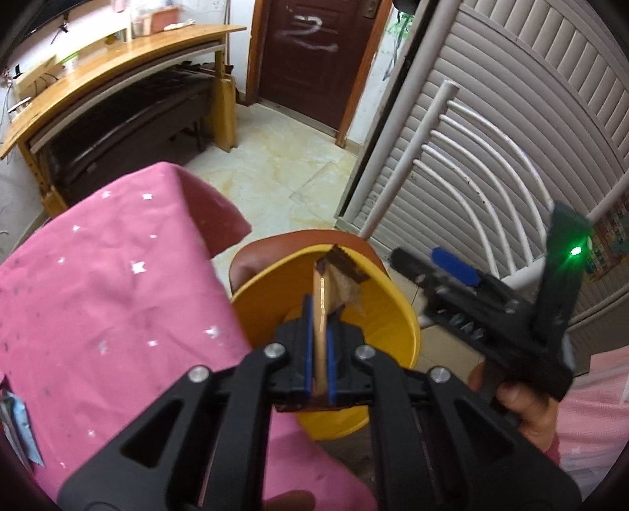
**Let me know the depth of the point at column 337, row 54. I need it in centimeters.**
Approximately 107.6 cm.

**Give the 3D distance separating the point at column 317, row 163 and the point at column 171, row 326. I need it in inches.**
Approximately 53.1 in.

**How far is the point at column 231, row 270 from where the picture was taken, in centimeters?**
Approximately 52.6 cm.

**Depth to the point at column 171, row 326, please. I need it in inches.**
Approximately 5.1 in.

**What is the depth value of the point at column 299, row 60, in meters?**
Approximately 1.217 m.

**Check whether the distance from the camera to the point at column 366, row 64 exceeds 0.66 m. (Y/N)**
Y.

